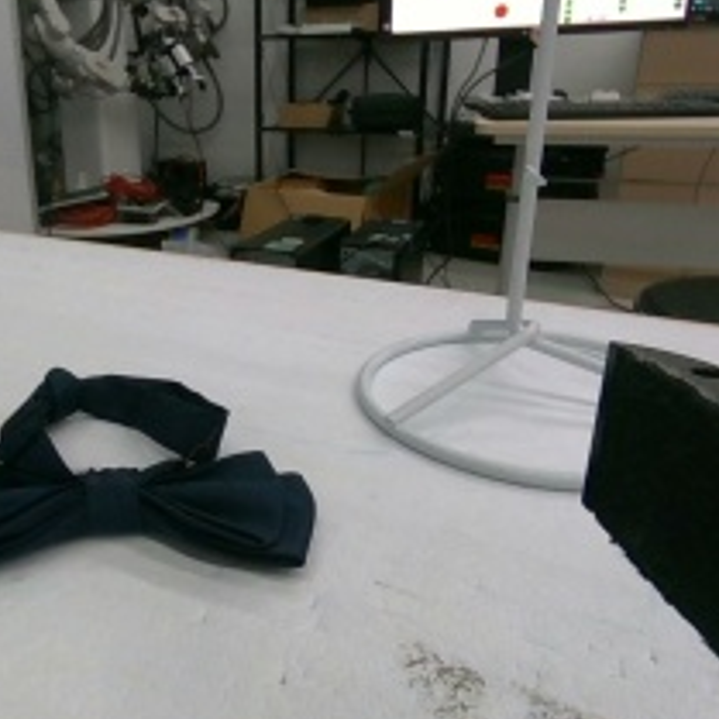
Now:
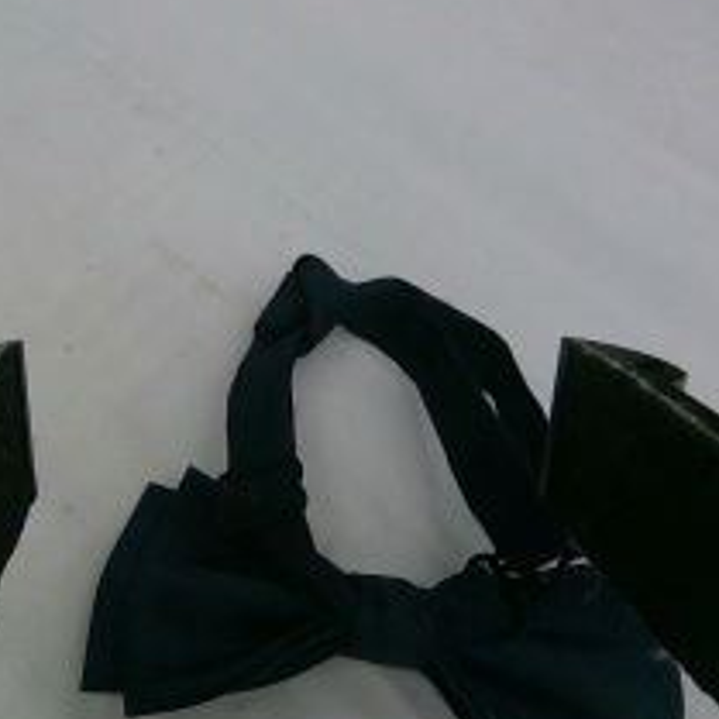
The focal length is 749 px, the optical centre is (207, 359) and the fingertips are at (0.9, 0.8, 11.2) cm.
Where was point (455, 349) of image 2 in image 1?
[153, 393]
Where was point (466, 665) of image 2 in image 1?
[167, 498]
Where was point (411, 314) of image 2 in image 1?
[123, 388]
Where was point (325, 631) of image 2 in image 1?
[67, 494]
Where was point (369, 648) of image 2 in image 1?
[101, 498]
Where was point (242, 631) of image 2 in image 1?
[12, 510]
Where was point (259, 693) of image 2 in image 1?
[33, 567]
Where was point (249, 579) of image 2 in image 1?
[17, 489]
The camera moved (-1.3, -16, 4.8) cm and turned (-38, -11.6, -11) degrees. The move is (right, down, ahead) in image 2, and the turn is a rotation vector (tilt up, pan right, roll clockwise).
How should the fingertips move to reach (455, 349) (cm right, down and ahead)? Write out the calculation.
In image 1: (153, 393)
Lens distortion: small
Without the rotation = (153, 393) rotated by (38, 11.6, 11) degrees = (367, -171)
Disparity in y = -171 - 349 = -520 px
Pixels from centre = -171 - 359 = -530 px
Depth = (focal length * move down - pixels from centre * move ahead) / disparity = (749 * (-16) - (-530) * 4.8) / (-520) = (-11984 - (-2544)) / (-520) = -9440 / (-520) = 18.2 cm
Right of the camera = (x - centre x) * depth / focal length = (455 - 207) * 18.2 / 749 = 6.0 cm
Down from the camera = (y - centre y) * depth / focal length = (349 - 359) * 18.2 / 749 = -0.2 cm
From the fingertips = (right, down, depth) - fingertips = (6.0, -0.2, 18.2) - (0.9, 0.8, 11.2) = (5.1, -1.0, 7.0) cm
Is that point where the fingertips would close? no
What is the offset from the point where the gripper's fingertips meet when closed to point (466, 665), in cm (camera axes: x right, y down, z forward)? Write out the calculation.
In image 1: (167, 498)
Lens distortion: small
Without the rotation = (167, 498) rotated by (38, 11.6, 11) degrees = (353, -26)
Disparity in y = -26 - 665 = -691 px
Pixels from centre = -26 - 359 = -385 px
Depth = (focal length * move down - pixels from centre * move ahead) / disparity = (749 * (-16) - (-385) * 4.8) / (-691) = (-11984 - (-1848)) / (-691) = -10136 / (-691) = 14.7 cm
Right of the camera = (x - centre x) * depth / focal length = (466 - 207) * 14.7 / 749 = 5.1 cm
Down from the camera = (y - centre y) * depth / focal length = (665 - 359) * 14.7 / 749 = 6.0 cm
From the fingertips = (right, down, depth) - fingertips = (5.1, 6.0, 14.7) - (0.9, 0.8, 11.2) = (4.2, 5.2, 3.5) cm
Is that point where the fingertips would close? no
